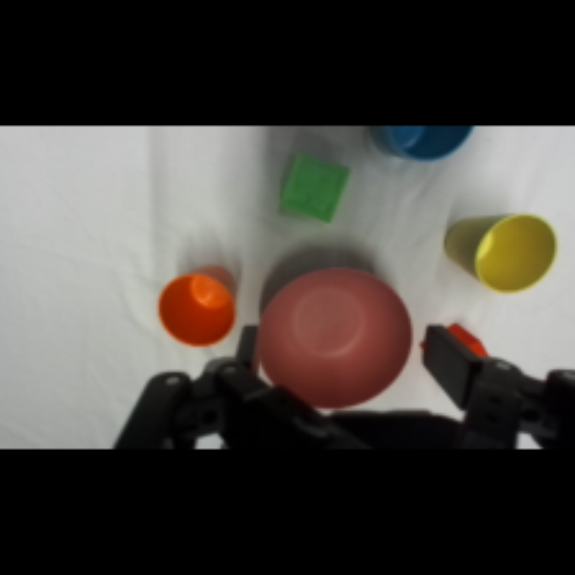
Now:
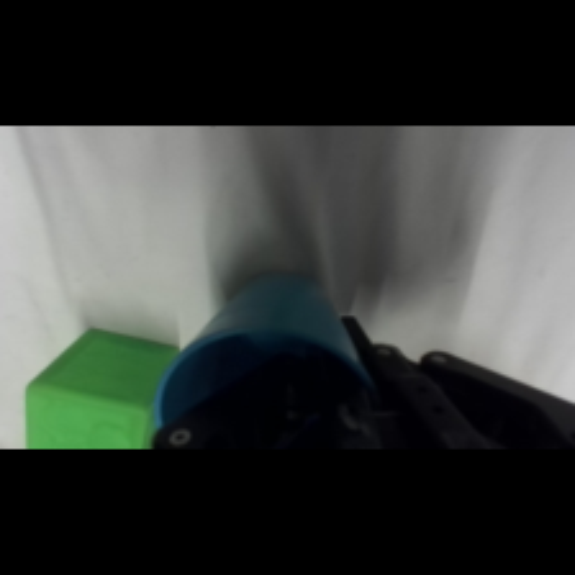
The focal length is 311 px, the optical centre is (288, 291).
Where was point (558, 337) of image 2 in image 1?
[537, 179]
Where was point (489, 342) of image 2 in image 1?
[501, 180]
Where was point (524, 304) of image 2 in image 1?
[520, 157]
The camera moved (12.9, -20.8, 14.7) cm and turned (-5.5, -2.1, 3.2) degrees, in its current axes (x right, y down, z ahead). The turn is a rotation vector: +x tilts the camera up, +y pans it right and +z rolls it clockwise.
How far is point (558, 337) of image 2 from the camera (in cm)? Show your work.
In image 1: (537, 179)
Lens distortion: small
Without the rotation = (537, 179) rotated by (5.5, 2.1, -3.2) degrees = (560, 124)
Disparity in y = 124 - 337 = -213 px
Pixels from centre = 124 - 291 = -167 px
Depth = (focal length * move down - pixels from centre * move ahead) / disparity = (311 * (-20.8) - (-167) * 14.7) / (-213) = (-6468.8 - (-2454.9)) / (-213) = -4013.9 / (-213) = 18.8 cm
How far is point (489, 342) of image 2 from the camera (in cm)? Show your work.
In image 1: (501, 180)
Lens distortion: small
Without the rotation = (501, 180) rotated by (5.5, 2.1, -3.2) degrees = (520, 128)
Disparity in y = 128 - 342 = -214 px
Pixels from centre = 128 - 291 = -163 px
Depth = (focal length * move down - pixels from centre * move ahead) / disparity = (311 * (-20.8) - (-163) * 14.7) / (-214) = (-6468.8 - (-2396.1)) / (-214) = -4072.7 / (-214) = 19.0 cm
